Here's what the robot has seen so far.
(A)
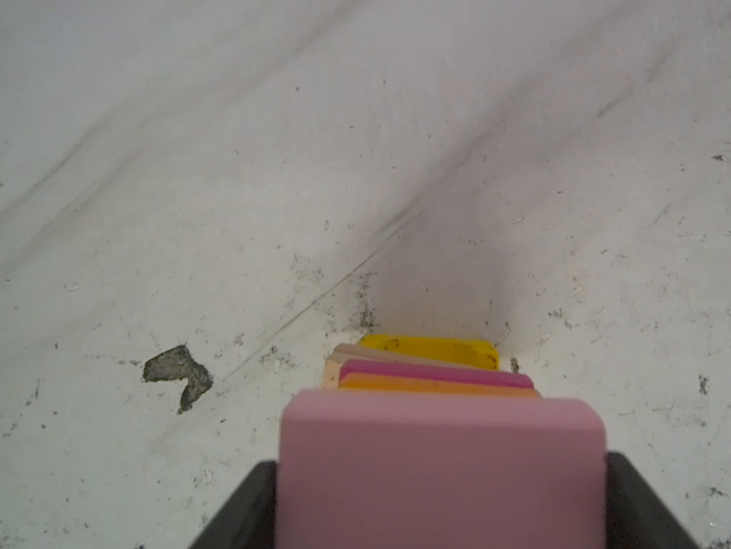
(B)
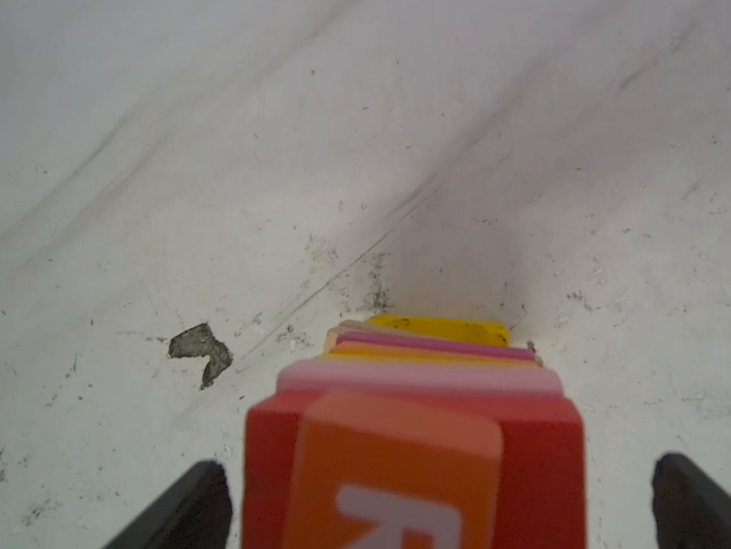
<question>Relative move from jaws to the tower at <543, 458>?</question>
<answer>19 mm right, 18 mm up and 9 mm back in the hand's frame.</answer>
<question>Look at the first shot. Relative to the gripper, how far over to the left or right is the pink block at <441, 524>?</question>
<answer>I'd say 2 mm right.</answer>
